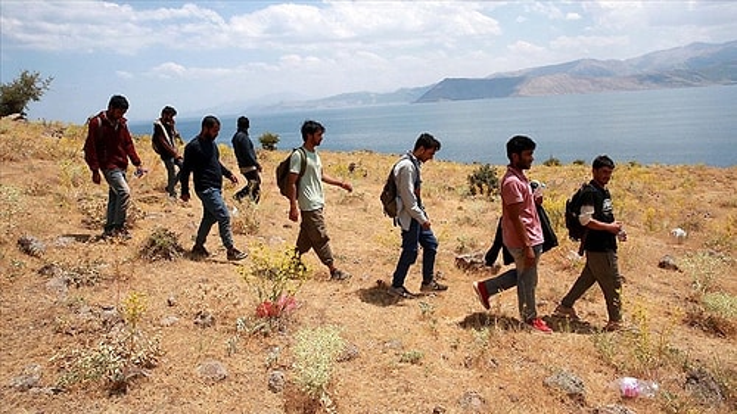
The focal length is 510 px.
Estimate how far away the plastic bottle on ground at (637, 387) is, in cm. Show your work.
Edge pixels: (617, 387), (658, 387)
True size ≈ 34.1 cm
Size in pixels = 658 − 617 = 41 px
Distance = focal length × true size / size in pixels = 510 × 34.1 / 41 = 424.2 cm
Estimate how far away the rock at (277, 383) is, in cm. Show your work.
Edge pixels: (276, 370), (276, 392)
True size ≈ 18.0 cm
Size in pixels = 392 − 370 = 22 px
Distance = focal length × true size / size in pixels = 510 × 18.0 / 22 = 417.3 cm
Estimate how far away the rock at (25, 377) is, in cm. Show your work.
Edge pixels: (9, 384), (41, 384)
True size ≈ 24.7 cm
Size in pixels = 41 − 9 = 32 px
Distance = focal length × true size / size in pixels = 510 × 24.7 / 32 = 393.7 cm
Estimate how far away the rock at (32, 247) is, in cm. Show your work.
Edge pixels: (17, 239), (44, 252)
True size ≈ 38.5 cm
Size in pixels = √((44 − 17)² + (252 − 239)²) = 30 px
Distance = focal length × true size / size in pixels = 510 × 38.5 / 30 = 654.5 cm
